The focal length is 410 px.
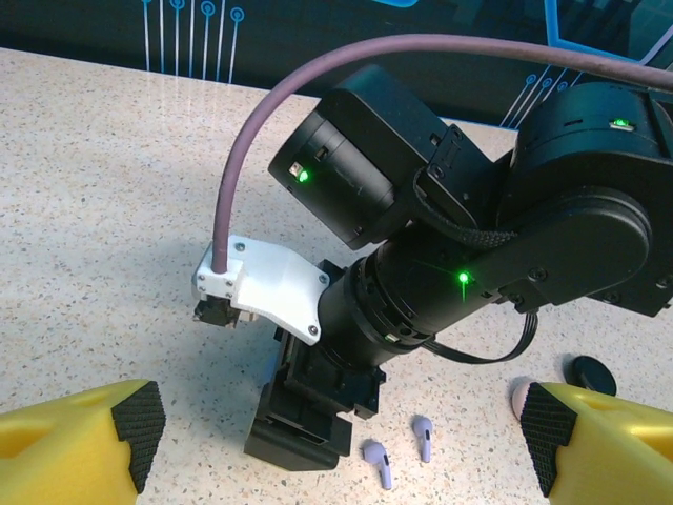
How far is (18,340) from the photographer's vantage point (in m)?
0.291

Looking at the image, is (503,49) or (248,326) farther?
(248,326)

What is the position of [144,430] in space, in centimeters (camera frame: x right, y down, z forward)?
(-4.0, 3.8, 8.5)

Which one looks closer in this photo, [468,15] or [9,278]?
[9,278]

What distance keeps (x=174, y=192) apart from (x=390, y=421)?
0.305 meters

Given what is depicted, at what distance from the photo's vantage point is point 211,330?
1.110 feet

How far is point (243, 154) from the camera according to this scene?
0.565ft

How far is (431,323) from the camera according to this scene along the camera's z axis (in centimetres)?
20.4

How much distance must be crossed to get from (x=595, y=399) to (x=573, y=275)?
7.1 cm

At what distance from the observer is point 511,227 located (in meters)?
0.146

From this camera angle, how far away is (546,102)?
170mm

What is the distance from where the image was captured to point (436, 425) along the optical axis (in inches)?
13.51

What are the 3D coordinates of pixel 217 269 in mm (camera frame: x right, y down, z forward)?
(-58, 9, 198)

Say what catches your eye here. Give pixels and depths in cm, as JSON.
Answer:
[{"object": "pink case", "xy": [517, 391], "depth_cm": 37.4}, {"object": "black case", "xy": [590, 372], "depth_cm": 40.5}]

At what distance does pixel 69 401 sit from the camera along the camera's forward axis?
0.254 ft

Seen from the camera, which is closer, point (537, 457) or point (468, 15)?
point (537, 457)

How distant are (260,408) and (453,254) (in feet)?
0.435

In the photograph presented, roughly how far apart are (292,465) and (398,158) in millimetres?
196
